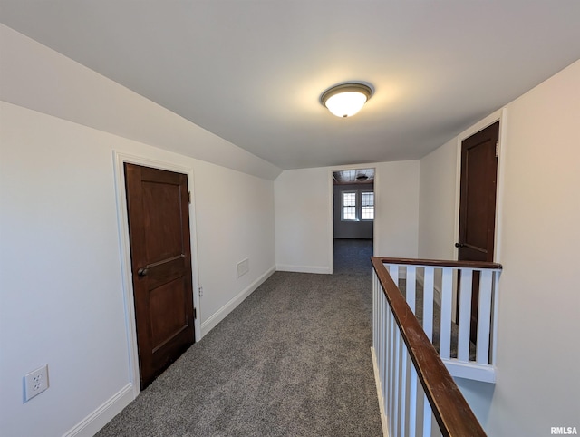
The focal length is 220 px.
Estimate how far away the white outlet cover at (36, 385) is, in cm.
121.4
